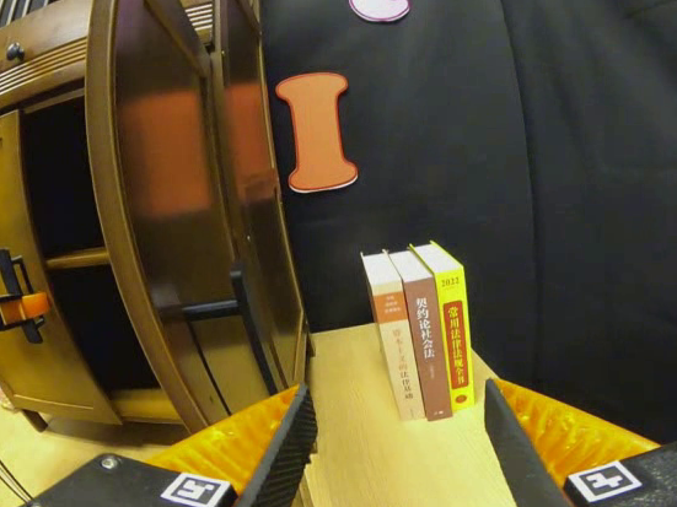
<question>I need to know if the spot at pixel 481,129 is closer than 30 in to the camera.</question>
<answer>no</answer>
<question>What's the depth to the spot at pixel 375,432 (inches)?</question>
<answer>about 23.7 in</answer>
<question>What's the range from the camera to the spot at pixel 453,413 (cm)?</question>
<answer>about 60.0 cm</answer>
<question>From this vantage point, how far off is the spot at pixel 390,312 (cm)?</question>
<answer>about 54.5 cm</answer>
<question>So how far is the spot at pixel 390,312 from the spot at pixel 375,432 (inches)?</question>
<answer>about 10.2 in</answer>
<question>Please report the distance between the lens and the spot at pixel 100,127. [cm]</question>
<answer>about 12.2 cm</answer>
